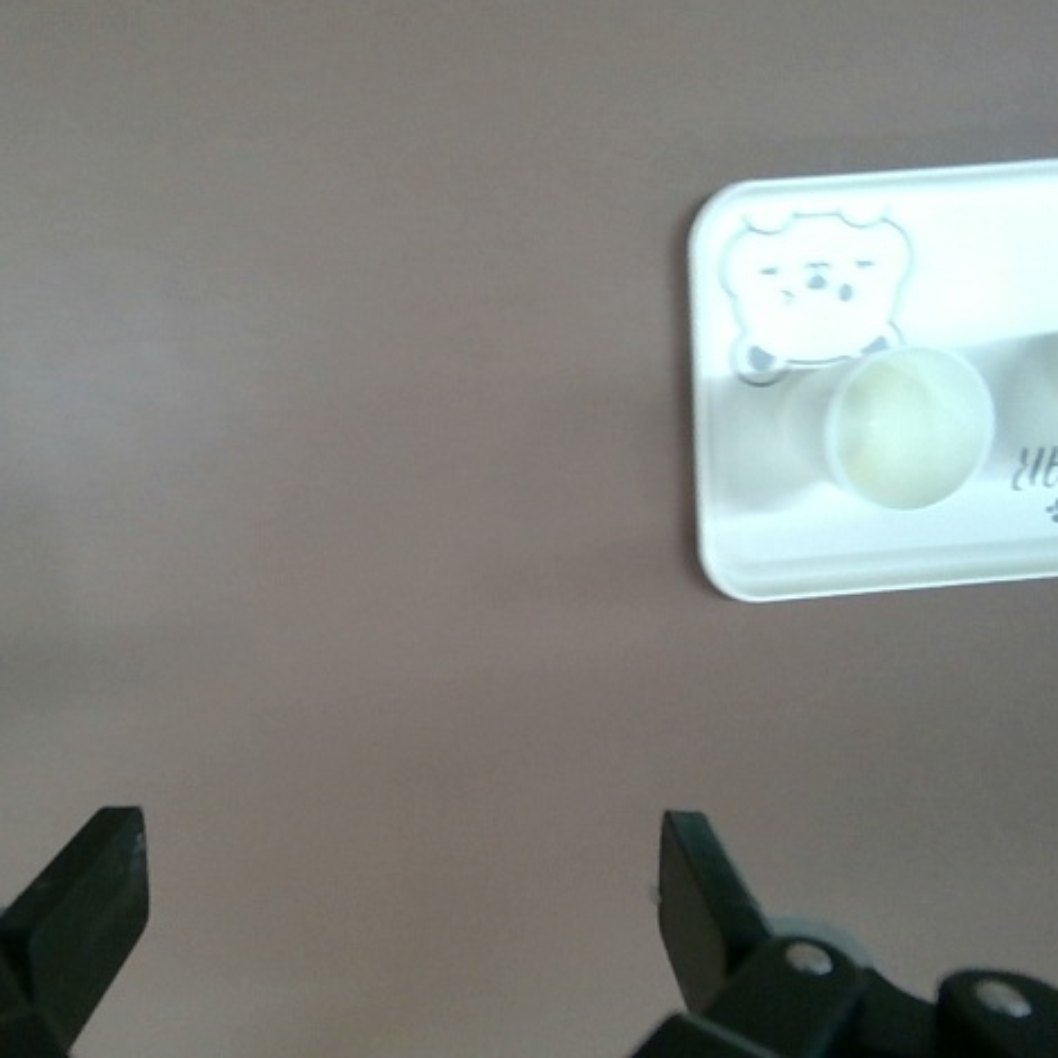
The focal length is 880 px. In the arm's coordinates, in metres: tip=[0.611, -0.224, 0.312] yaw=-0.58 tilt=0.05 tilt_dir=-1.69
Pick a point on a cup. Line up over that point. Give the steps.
Cup: at (897, 422)
Spot straight below the gripper: (425, 563)
Offset right in the picture ≈ 0.239 m
Offset up in the picture ≈ 0.073 m
Picture right, in the arm's axes = (cos(yaw), sin(yaw)) = (cos(-0.58), sin(-0.58)) = (0.836, -0.548)
Picture up, in the arm's axes = (-sin(yaw), cos(yaw)) = (0.548, 0.836)
Move = offset right × picture right + offset up × picture up = 0.239 × (0.836, -0.548) + 0.073 × (0.548, 0.836) = (0.240, -0.070) m
New position = tip + move = (0.611, -0.224) + (0.240, -0.070) = (0.851, -0.294) m
Distance to move = √(0.240² + (-0.070)²) = 0.250 m
Lined up before moving (within 0.02 m)? 0.250 ≥ 0.02, so no
